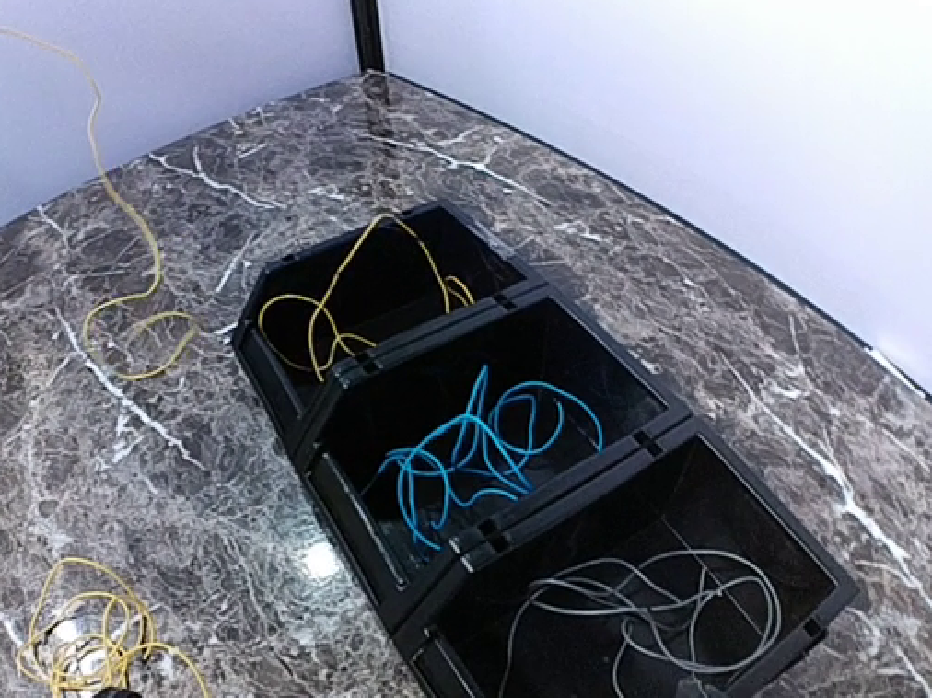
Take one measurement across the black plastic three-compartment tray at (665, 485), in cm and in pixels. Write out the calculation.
Physical span ≈ 18.2 cm
Edges: (362, 585), (671, 394)
Span in the image = √((671 - 362)² + (585 - 394)²) = 363 px
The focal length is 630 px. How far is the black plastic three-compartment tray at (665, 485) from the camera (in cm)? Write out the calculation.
Depth = focal length · physical span / span in the image = 630 · 18.2 / 363 = 31.6 cm
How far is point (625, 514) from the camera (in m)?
0.302
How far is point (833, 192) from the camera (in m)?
0.406
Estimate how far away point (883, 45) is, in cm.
30.3
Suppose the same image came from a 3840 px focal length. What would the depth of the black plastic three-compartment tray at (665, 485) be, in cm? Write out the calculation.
Depth = focal length · physical span / span in the image = 3840 · 18.2 / 363 = 192.5 cm
